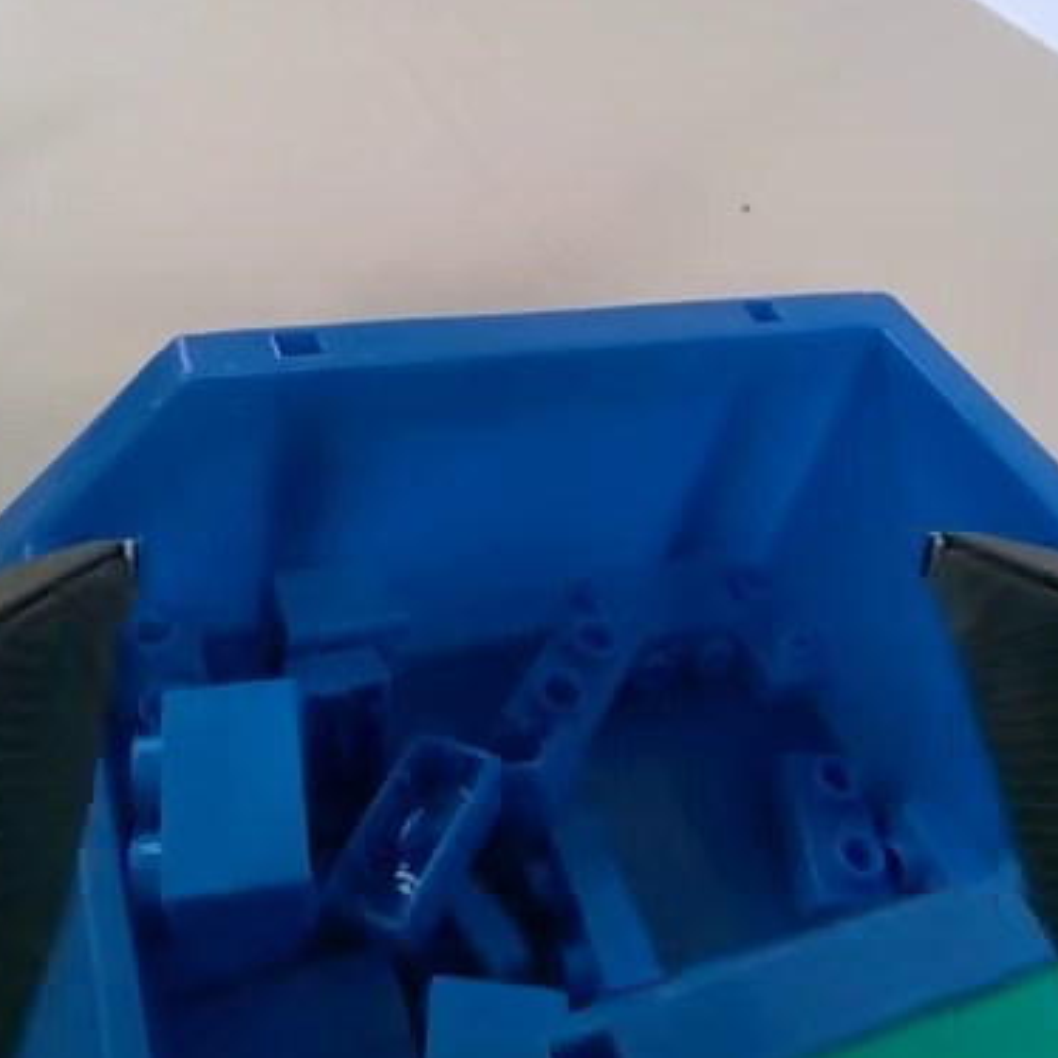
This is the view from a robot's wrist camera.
the blue bin at pixel column 705, row 479 depth value: 23.6 cm
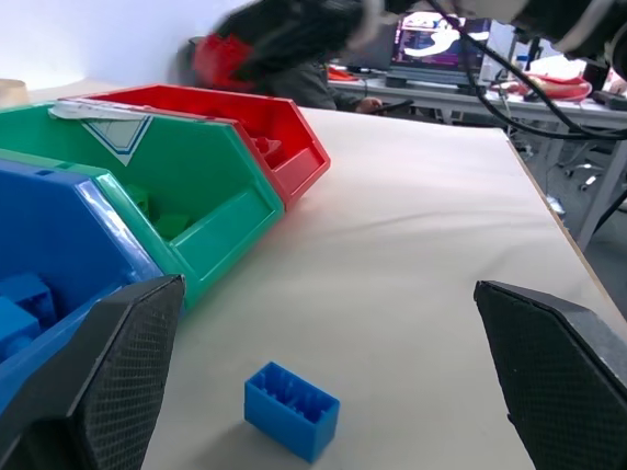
the small blue block at pixel column 286, row 408 depth value: 14.5 cm
